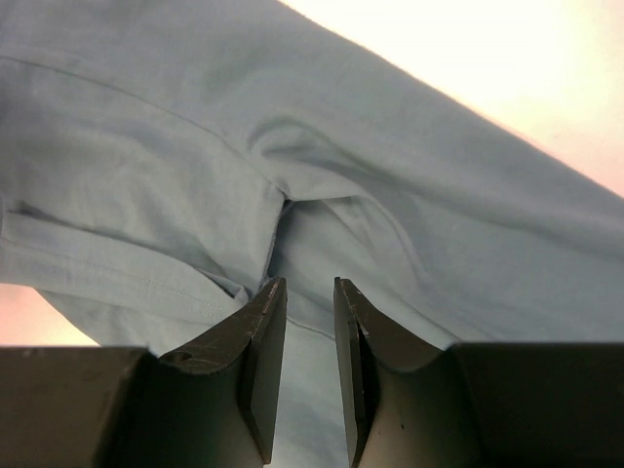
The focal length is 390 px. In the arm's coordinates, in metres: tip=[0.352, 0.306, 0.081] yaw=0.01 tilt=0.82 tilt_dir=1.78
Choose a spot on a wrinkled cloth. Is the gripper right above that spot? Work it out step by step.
Wrinkled cloth: pixel (146, 146)
Spot straight below the gripper: (337, 261)
Gap right in the picture ~ -0.120 m
Gap up in the picture ~ 0.070 m
Picture right, in the arm's axes = (cos(yaw), sin(yaw)) = (cos(0.01), sin(0.01)) = (1.000, 0.010)
Picture up, in the arm's axes = (-sin(yaw), cos(yaw)) = (-0.010, 1.000)
Move = gap right * picture right + gap up * picture up = -0.120 * (1.000, 0.010) + 0.070 * (-0.010, 1.000) = (-0.121, 0.069) m
New position = tip + move = (0.352, 0.306) + (-0.121, 0.069) = (0.231, 0.375) m
Length of the move = sqrt((-0.121)**2 + 0.069**2) = 0.139 m
Lined up (within 0.02 m)? 0.139 >= 0.02, so no
